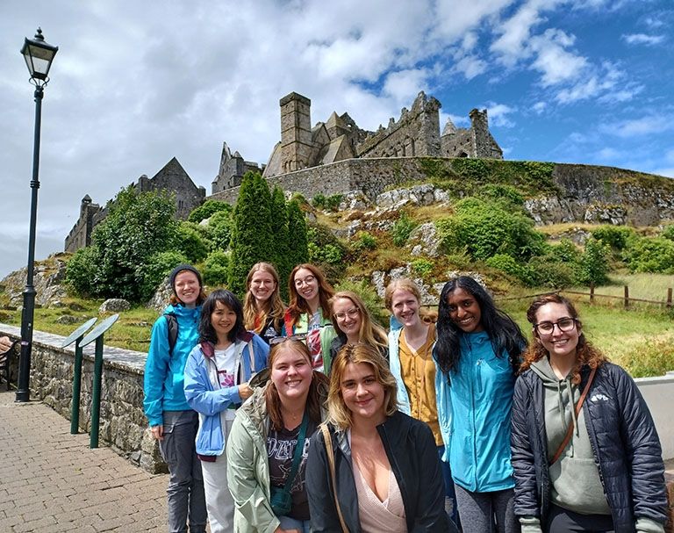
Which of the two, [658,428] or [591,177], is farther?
[591,177]

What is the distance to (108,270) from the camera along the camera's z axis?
18078 mm

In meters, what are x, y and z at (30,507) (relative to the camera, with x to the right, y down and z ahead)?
(-2.57, 2.02, 3.57)

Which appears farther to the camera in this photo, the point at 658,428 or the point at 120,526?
the point at 658,428

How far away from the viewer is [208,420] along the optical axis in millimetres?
2711

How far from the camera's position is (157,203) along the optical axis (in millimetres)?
20047

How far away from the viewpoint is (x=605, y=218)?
27.2 meters

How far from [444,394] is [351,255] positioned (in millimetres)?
16988

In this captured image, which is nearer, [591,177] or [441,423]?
[441,423]

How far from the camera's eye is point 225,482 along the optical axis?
8.75 feet

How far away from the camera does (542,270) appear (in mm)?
16672

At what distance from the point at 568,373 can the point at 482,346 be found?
1.51 ft

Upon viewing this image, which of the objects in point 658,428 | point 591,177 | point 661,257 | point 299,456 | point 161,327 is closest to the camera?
point 299,456

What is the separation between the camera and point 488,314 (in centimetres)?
243

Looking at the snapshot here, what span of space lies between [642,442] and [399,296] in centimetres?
148

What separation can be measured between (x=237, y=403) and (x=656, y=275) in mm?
20137

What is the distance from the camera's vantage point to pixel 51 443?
17.1 ft

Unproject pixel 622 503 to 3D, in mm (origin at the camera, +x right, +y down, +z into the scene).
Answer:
(1184, 982, 1767)

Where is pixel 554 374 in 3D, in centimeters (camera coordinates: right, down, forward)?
(102, 51, 201)

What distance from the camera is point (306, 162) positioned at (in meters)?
35.8

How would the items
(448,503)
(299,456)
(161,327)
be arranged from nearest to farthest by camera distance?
(299,456)
(448,503)
(161,327)

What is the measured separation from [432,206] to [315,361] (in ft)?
69.6

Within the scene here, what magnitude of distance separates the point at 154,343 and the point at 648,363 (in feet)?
22.1
